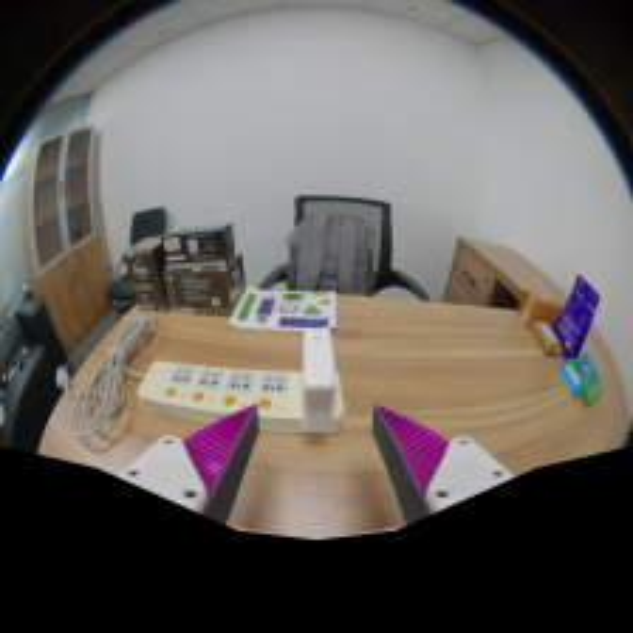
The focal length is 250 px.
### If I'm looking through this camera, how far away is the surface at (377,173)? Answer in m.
About 1.297 m from the camera.

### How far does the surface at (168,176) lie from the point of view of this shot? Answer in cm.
Estimated at 127.9 cm.

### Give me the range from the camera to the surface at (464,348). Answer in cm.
The depth is 39.5 cm.

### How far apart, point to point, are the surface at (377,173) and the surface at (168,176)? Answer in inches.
About 55.5 in apart.

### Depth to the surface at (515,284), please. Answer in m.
About 0.672 m.

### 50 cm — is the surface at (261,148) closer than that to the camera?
No.

